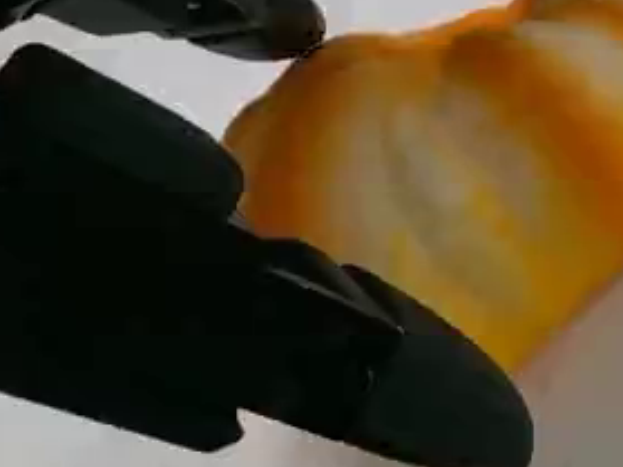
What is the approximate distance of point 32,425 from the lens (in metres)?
0.25

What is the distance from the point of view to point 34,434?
247 mm

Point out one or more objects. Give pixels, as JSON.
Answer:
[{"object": "orange-striped bread", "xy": [501, 146]}]

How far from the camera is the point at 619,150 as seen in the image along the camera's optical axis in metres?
0.14

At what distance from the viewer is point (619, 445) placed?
0.14 metres

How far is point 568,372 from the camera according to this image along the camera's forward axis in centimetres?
15.5

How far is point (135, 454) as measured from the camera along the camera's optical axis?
216mm

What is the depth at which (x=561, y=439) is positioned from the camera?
148 mm

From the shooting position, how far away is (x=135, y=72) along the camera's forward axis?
0.36 meters

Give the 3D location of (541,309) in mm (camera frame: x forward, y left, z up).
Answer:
(135, -35, -12)
